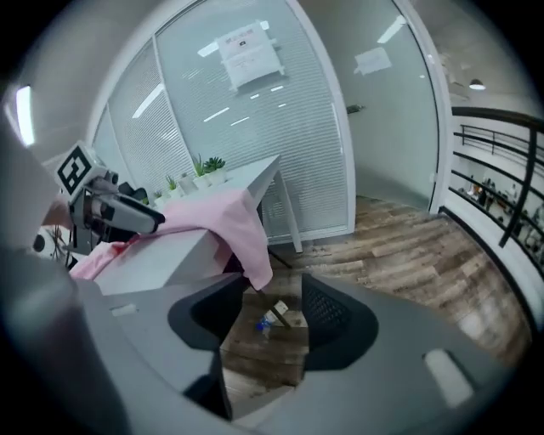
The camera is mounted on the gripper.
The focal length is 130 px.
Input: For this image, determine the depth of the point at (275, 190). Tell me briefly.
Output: The point at (275, 190) sits 92.0 cm from the camera.
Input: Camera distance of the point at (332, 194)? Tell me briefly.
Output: In this image, the depth of the point at (332, 194) is roughly 87.9 cm.
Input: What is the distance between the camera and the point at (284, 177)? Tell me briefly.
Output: The point at (284, 177) has a depth from the camera of 87.3 cm.
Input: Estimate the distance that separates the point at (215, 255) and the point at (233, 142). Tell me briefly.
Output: Taking depth into account, the point at (215, 255) and the point at (233, 142) are 87.3 cm apart.
